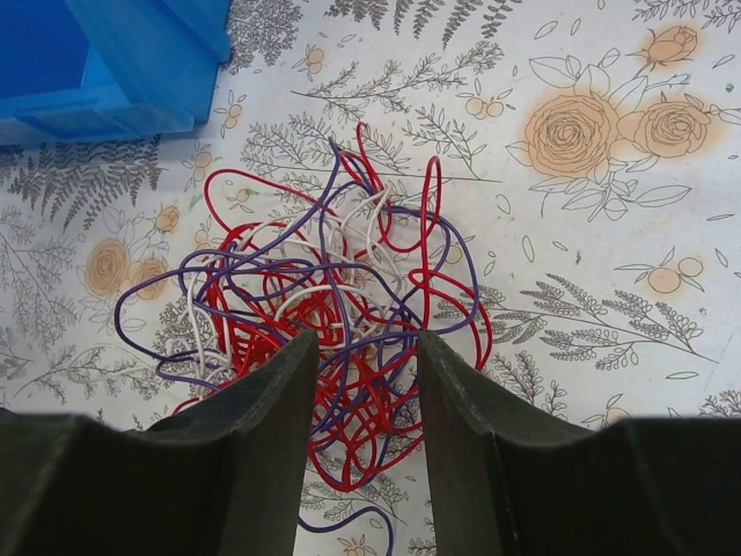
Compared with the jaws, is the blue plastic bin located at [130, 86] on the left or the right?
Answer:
Left
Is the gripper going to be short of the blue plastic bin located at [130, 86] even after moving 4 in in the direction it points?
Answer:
Yes
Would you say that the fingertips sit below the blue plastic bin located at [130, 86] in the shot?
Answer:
Yes
